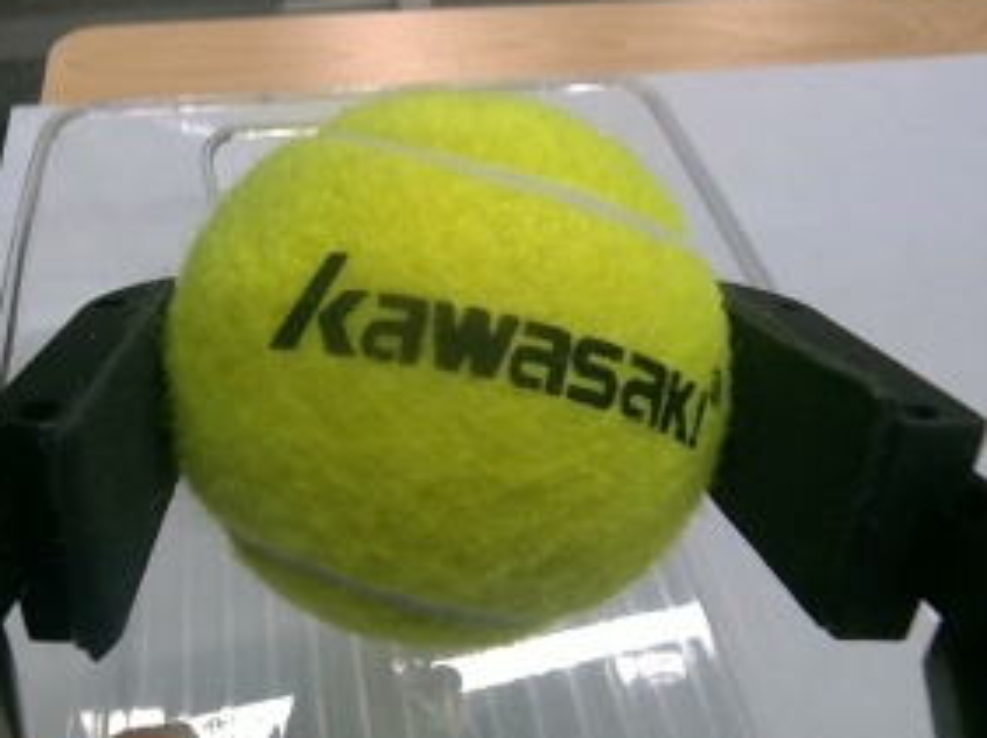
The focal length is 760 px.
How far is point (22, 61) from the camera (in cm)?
146.0
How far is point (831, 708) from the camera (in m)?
0.184
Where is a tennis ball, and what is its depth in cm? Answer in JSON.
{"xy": [446, 348], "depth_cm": 6.0}
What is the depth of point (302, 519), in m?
0.066
